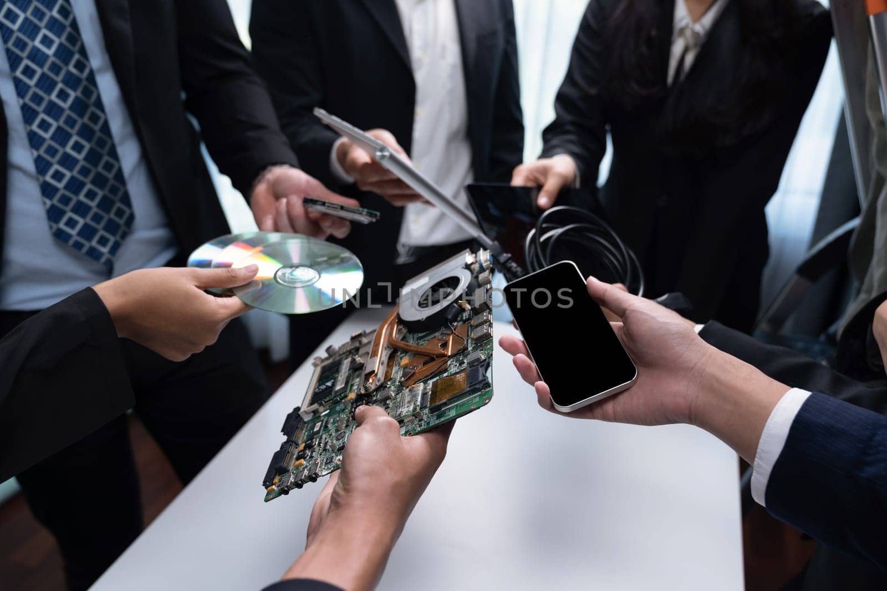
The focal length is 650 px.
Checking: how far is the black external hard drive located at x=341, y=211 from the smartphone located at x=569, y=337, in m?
That's roughly 0.213 m.
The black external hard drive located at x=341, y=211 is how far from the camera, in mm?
Roughly 538 mm from the viewpoint.
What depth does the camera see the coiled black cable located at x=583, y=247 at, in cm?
I'd say 59.1 cm.
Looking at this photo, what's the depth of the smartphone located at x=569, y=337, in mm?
It's roughly 462 mm from the lens.
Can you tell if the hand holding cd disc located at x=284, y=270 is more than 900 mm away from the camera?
nope
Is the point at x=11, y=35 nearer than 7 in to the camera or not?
nope
